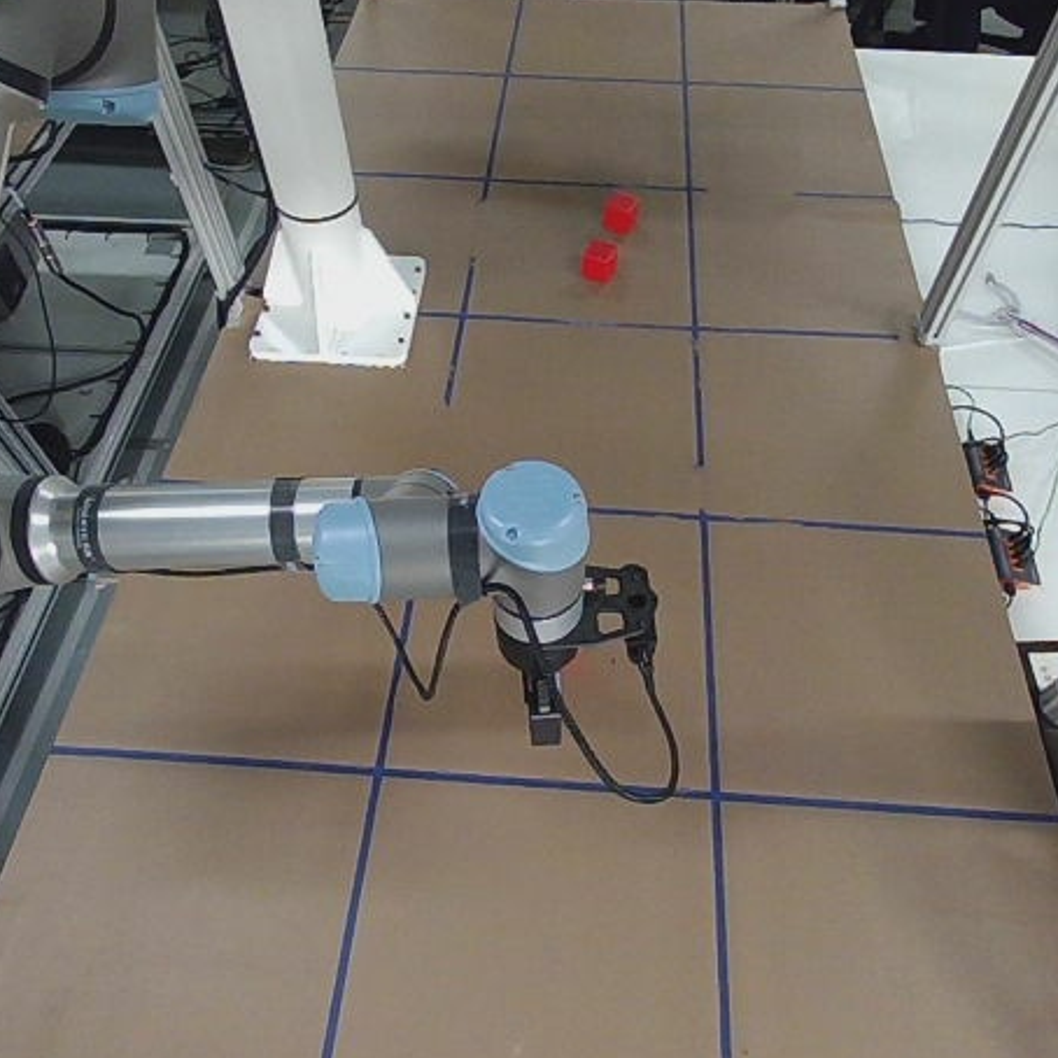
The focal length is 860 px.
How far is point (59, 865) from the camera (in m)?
0.96
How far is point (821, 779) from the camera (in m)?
1.02
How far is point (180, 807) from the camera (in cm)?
100.2
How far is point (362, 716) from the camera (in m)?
1.06
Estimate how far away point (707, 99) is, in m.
1.90
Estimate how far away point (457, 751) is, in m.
1.04
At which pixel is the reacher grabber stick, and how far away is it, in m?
(1014, 313), 1.648 m
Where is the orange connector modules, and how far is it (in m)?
(1010, 541), 1.292 m
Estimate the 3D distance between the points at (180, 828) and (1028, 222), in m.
1.93
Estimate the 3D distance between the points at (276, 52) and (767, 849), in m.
1.13
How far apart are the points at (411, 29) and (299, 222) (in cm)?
107.7
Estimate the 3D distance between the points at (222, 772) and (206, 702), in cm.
9.9
